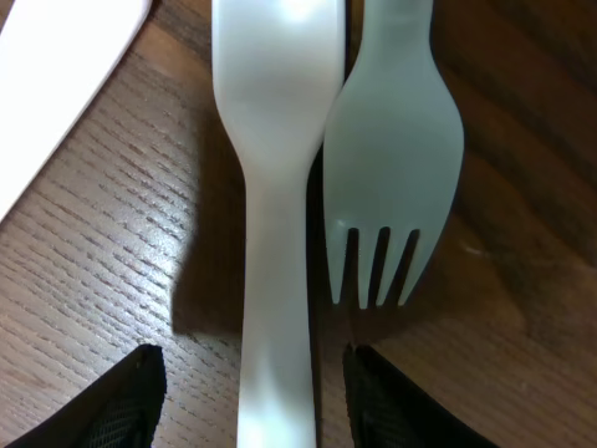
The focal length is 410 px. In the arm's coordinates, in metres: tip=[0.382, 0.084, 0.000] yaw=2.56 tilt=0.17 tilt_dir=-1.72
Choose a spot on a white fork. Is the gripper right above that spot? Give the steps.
White fork: at (393, 137)
Spot straight below the gripper: (247, 352)
Error right in the picture ≈ 0.028 m
Error up in the picture ≈ 0.053 m
Picture right, in the arm's axes = (cos(yaw), sin(yaw)) = (cos(2.56), sin(2.56)) = (-0.836, 0.549)
Picture up, in the arm's axes = (-sin(yaw), cos(yaw)) = (-0.549, -0.836)
Move = error right * picture right + error up * picture up = 0.028 * (-0.836, 0.549) + 0.053 * (-0.549, -0.836) = (-0.053, -0.029) m
New position = tip + move = (0.382, 0.084) + (-0.053, -0.029) = (0.329, 0.055) m
Length of the move = sqrt((-0.053)^2 + (-0.029)^2) = 0.060 m
Lined up (within 0.02 m)? 0.060 >= 0.02, so no
